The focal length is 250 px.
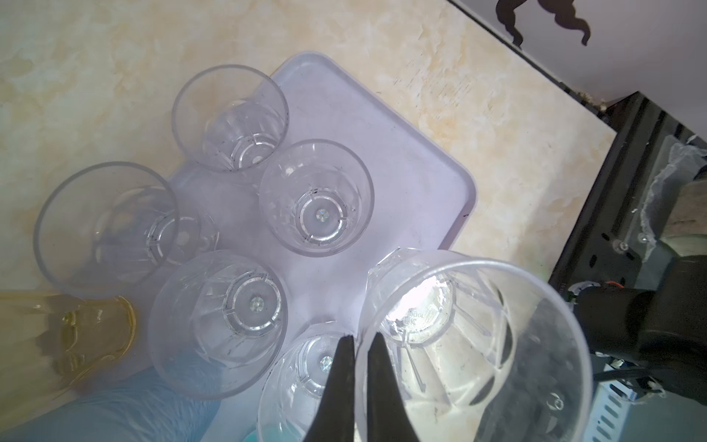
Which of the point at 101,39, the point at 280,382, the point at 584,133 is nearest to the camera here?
the point at 280,382

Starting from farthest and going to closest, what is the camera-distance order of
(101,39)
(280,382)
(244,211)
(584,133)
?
(584,133) > (101,39) > (244,211) > (280,382)

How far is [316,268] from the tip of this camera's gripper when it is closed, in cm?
16.7

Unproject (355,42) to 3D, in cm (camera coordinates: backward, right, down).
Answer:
(-32.1, -0.3, -20.3)

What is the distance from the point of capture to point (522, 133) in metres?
0.322

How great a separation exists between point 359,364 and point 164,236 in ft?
0.835

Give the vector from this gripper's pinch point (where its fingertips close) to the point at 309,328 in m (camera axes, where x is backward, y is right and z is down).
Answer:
(-0.149, -0.046, 0.058)

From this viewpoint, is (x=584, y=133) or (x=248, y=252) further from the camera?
(x=584, y=133)

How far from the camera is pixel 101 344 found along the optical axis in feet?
0.718

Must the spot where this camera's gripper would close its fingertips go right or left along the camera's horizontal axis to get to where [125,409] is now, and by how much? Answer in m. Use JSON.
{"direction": "left", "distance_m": 0.121}

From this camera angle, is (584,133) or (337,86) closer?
(337,86)

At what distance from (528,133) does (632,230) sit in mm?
165

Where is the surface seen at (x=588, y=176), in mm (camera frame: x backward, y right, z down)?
(-321, 300, -41)

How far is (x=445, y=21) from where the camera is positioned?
0.345 meters

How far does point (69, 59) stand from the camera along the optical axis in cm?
27.2

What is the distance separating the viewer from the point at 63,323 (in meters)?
0.216

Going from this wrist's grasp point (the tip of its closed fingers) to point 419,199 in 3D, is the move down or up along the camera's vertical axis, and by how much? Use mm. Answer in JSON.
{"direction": "up", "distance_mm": 62}

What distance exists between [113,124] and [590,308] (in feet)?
1.711

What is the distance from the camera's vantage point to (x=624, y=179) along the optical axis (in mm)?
322

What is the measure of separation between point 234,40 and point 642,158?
0.550 m

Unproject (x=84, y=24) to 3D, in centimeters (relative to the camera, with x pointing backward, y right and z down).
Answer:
(-28.2, -31.3, -19.7)

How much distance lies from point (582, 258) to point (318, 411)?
35.1 cm

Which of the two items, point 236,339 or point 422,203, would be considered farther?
point 422,203

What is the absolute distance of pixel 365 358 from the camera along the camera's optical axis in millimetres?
78

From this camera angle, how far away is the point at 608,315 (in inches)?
8.90

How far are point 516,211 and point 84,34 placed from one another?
0.535 metres

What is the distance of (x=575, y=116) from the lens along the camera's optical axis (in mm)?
338
